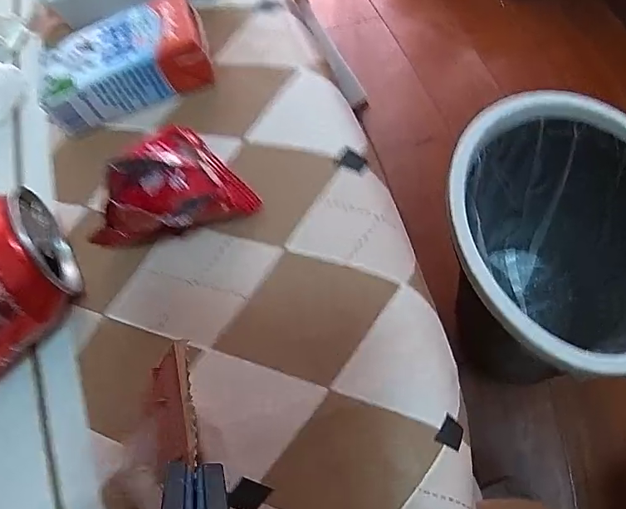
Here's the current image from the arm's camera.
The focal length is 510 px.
**Of pixel (454, 432) and pixel (6, 190), which lies nearer to the camera?**
Pixel (454, 432)

**How much distance separates the camera from pixel (72, 213)?**
23.7 centimetres

**From this vantage point, how far off is pixel (143, 11)?**
24.3 centimetres

**Work out how far pixel (194, 123) is from the camera's viewpoint.**
24.6 centimetres

**Give me the range from the camera to pixel (604, 255).**
52.4 centimetres

